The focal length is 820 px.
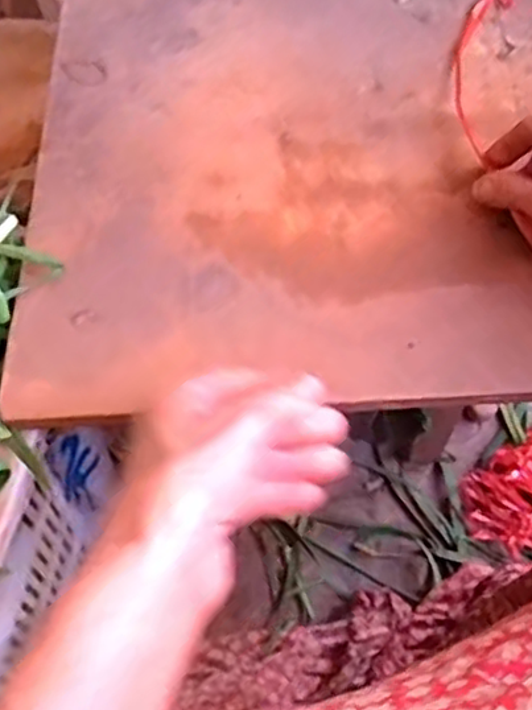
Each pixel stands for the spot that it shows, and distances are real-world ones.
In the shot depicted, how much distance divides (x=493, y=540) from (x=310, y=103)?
45.5 centimetres

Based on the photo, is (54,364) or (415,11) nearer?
(54,364)

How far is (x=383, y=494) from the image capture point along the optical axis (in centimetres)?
82.5

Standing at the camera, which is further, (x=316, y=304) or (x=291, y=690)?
(x=291, y=690)

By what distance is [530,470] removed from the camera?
0.765 metres

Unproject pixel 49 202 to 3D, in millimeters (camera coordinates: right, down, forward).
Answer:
(-136, -96, 533)

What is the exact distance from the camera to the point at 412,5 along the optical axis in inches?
24.48

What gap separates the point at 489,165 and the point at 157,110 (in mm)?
227

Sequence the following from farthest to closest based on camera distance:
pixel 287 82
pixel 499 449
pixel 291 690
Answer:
pixel 499 449 > pixel 291 690 > pixel 287 82

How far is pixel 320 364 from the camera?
1.496ft

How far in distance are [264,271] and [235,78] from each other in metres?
0.175

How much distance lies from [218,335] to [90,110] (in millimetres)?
209

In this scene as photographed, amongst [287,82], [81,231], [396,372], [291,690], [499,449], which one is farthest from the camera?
[499,449]

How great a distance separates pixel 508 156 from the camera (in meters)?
0.505

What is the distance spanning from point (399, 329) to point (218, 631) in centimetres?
41.3

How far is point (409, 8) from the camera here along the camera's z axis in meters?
0.621

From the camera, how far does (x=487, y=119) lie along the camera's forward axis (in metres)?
0.552

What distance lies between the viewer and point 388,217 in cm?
51.0

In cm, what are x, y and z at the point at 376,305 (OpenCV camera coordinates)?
(6.5, -2.9, 47.6)

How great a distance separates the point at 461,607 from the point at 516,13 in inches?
19.84

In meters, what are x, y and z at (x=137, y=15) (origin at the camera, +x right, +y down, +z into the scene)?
(-0.095, -0.255, 0.626)

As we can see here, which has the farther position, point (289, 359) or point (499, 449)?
point (499, 449)

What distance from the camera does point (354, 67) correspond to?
58.7cm
